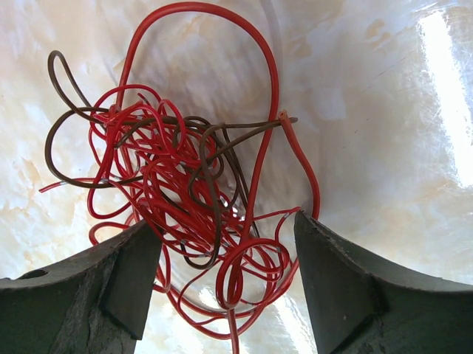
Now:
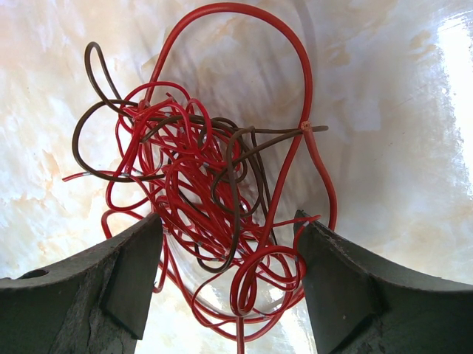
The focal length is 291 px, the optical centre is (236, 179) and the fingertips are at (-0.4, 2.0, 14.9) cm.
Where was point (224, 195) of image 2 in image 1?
[204, 192]
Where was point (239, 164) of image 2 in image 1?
[216, 160]
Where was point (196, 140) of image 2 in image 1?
[171, 140]
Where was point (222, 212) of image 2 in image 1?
[203, 209]
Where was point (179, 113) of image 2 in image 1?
[152, 115]
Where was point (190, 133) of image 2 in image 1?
[164, 134]
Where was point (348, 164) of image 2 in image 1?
[319, 153]
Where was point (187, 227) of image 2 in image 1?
[171, 227]
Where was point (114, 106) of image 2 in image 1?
[84, 114]
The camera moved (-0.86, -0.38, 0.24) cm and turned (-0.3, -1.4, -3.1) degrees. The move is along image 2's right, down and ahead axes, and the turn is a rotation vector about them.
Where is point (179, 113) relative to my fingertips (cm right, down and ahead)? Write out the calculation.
Match in image 1: (152, 115)
Lens distortion: small
Corrected for the turn = (152, 115) rotated by (0.3, 1.4, 3.1) degrees = (163, 110)
Parallax in x = 163 − 179 = -16 px
Pixels from centre = 163 − 236 = -73 px
Depth = (focal length × move right − pixels from centre × move ahead) ÷ parallax = (291 × (-0.86) − (-73) × 0.24) ÷ (-16) = (-250.26 − (-17.52)) ÷ (-16) = -232.74 ÷ (-16) = 14.5 cm
Right of the camera = (x − centre x) × depth ÷ focal length = (179 − 236) × 14.5 ÷ 291 = -2.8 cm
Down from the camera = (y − centre y) × depth ÷ focal length = (113 − 179) × 14.5 ÷ 291 = -3.3 cm
Offset = (right, down, depth) − fingertips = (-2.8, -3.3, 14.5) − (-0.4, 2.0, 14.9) = (-2.4, -5.3, -0.4) cm
Would closing now pinch that exact spot? no
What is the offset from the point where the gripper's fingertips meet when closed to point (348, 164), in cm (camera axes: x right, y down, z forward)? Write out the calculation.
Match in image 1: (319, 153)
Lens distortion: small
Corrected for the turn = (319, 153) rotated by (0.3, 1.4, 3.1) degrees = (328, 156)
Parallax in x = 328 − 348 = -20 px
Pixels from centre = 328 − 236 = 92 px
Depth = (focal length × move right − pixels from centre × move ahead) ÷ parallax = (291 × (-0.86) − 92 × 0.24) ÷ (-20) = (-250.26 − 22.08) ÷ (-20) = -272.34 ÷ (-20) = 13.6 cm
Right of the camera = (x − centre x) × depth ÷ focal length = (348 − 236) × 13.6 ÷ 291 = 5.2 cm
Down from the camera = (y − centre y) × depth ÷ focal length = (164 − 179) × 13.6 ÷ 291 = -0.7 cm
Offset = (right, down, depth) − fingertips = (5.2, -0.7, 13.6) − (-0.4, 2.0, 14.9) = (5.6, -2.7, -1.3) cm
Would closing now pinch that exact spot? no
